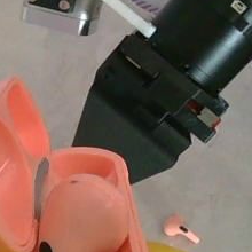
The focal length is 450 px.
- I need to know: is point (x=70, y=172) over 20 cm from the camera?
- No.
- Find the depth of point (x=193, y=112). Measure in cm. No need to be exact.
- 23 cm from the camera.
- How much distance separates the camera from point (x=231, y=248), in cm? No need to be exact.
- 39 cm, roughly.
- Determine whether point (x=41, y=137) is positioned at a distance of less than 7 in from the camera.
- Yes.
